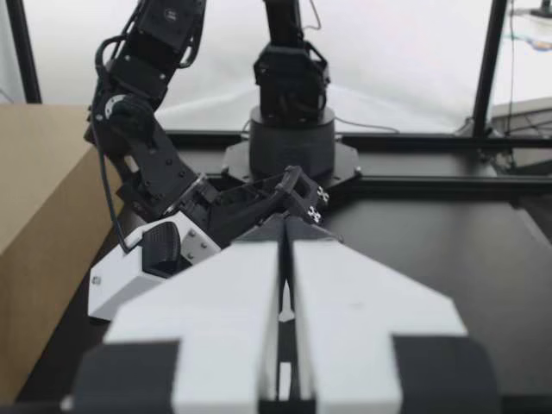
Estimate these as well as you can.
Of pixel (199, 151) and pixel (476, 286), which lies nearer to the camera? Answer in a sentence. Pixel (476, 286) is closest.
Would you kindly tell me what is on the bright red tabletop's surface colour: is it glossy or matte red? Neither; the tabletop is black, not red.
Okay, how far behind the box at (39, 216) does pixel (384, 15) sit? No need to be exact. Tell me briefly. 436 millimetres farther.
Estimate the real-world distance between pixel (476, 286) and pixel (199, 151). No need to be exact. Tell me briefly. About 485 millimetres.
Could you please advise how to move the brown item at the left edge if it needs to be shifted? Please push it gently along a flat side, taking care not to crush it or catch the nearby robot arm's cable.
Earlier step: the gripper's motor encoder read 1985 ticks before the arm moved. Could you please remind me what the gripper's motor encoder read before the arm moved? 1985 ticks
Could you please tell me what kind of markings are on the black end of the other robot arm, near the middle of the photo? Small white cross-like shapes
